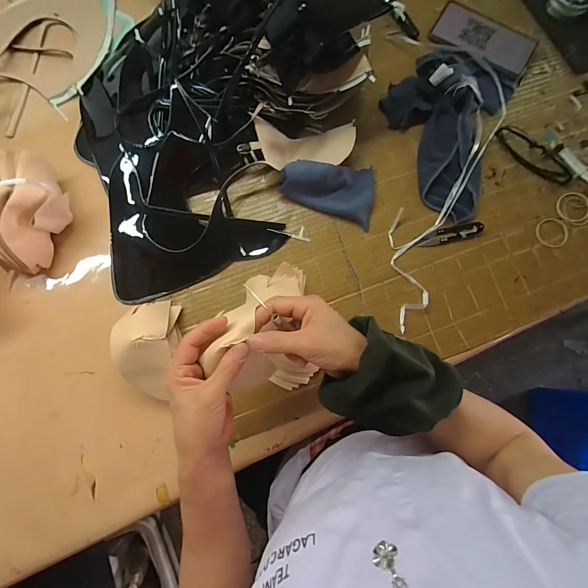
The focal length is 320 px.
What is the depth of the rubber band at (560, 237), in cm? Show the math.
Edge pixels: (534, 232), (569, 232)
Real span ≈ 5.3 cm
Span in pixels = 569 - 534 = 35 px
Distance = focal length · real span / span in pixels = 320 · 5.3 / 35 = 48.5 cm
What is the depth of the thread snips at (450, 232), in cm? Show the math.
Edge pixels: (416, 244), (482, 231)
Real span ≈ 10.3 cm
Span in pixels = √((482 - 416)² + (244 - 231)²) = 67 px
Distance = focal length · real span / span in pixels = 320 · 10.3 / 67 = 49.2 cm
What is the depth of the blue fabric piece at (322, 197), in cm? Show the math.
Edge pixels: (279, 188), (374, 200)
Real span ≈ 14.0 cm
Span in pixels = √((374 - 279)² + (200 - 188)²) = 96 px
Distance = focal length · real span / span in pixels = 320 · 14.0 / 96 = 46.7 cm
